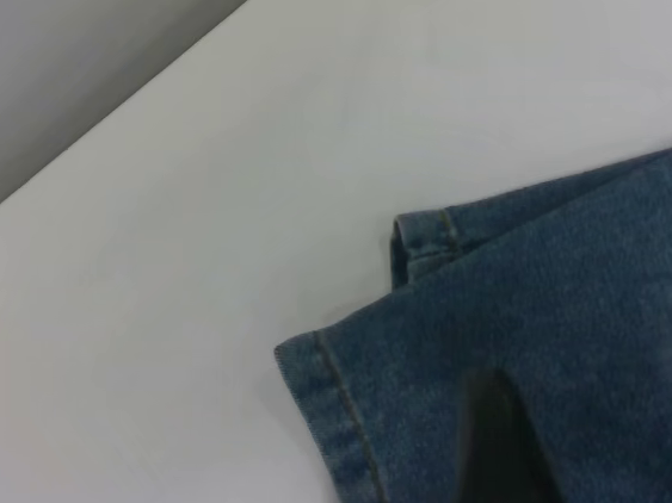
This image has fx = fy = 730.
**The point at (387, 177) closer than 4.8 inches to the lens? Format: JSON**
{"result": false}

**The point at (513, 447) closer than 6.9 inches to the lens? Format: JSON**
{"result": true}

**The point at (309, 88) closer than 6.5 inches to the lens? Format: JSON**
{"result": false}

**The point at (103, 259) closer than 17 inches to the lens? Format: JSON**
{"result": true}

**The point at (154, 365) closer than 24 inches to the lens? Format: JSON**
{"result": true}

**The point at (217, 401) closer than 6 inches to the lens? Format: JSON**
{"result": false}

